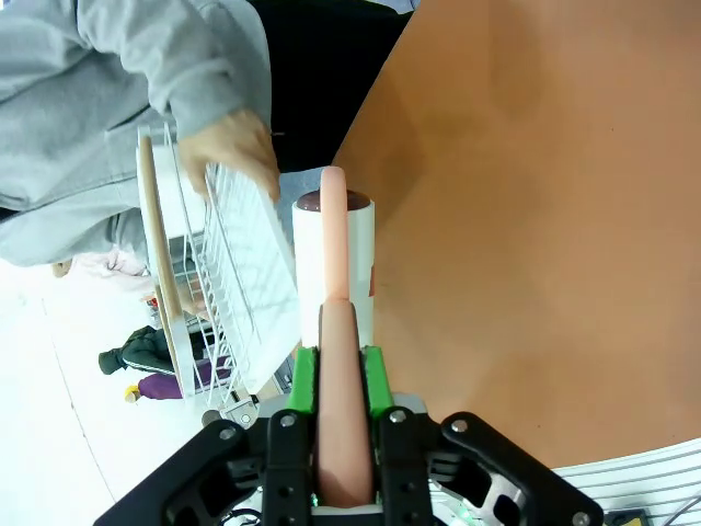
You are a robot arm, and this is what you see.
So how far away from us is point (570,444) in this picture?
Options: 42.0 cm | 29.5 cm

42.0 cm

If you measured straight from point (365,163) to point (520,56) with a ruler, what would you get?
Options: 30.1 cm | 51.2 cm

30.1 cm

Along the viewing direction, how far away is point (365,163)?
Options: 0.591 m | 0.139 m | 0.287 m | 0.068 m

0.591 m

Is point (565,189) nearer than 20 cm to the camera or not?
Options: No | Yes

No

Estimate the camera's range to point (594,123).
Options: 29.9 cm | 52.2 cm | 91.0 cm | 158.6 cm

29.9 cm

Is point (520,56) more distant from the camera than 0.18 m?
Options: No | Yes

Yes

